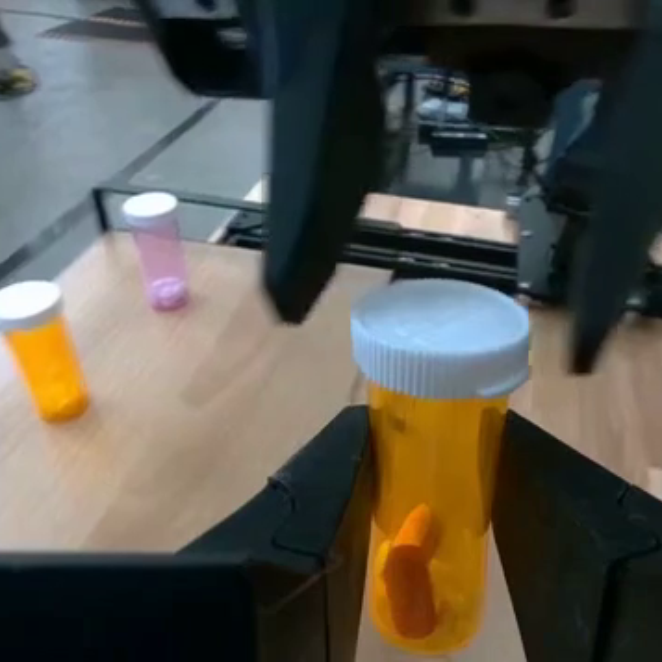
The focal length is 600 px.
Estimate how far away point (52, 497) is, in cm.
24.1
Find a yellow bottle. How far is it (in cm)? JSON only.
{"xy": [23, 308], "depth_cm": 24.1}
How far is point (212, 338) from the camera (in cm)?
32.5
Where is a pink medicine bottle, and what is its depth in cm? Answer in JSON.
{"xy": [151, 208], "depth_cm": 31.6}
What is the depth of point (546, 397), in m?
0.513
